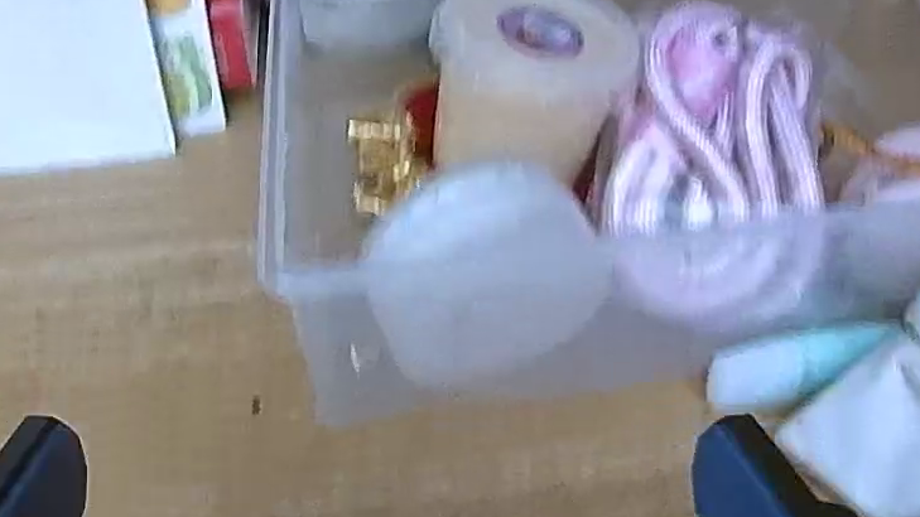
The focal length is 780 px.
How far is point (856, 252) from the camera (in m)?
0.186
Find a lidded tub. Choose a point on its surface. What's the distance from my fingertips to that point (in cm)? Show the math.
Where the fingertips would meet: at (391, 411), depth ≈ 13.1 cm
Lidded tub: at (538, 63), depth ≈ 23.0 cm
Forward = object depth − fingertip depth = 23.0 − 13.1 = 9.9 cm
Right of the fingertips ≈ 4.4 cm
Down from the fingertips ≈ -7.9 cm
Total distance = √(forward² + right² + down²) = √(9.9² + 4.4² + (-7.9)²) = 13.4 cm
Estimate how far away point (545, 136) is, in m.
0.233
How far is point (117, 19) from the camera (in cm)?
26.7
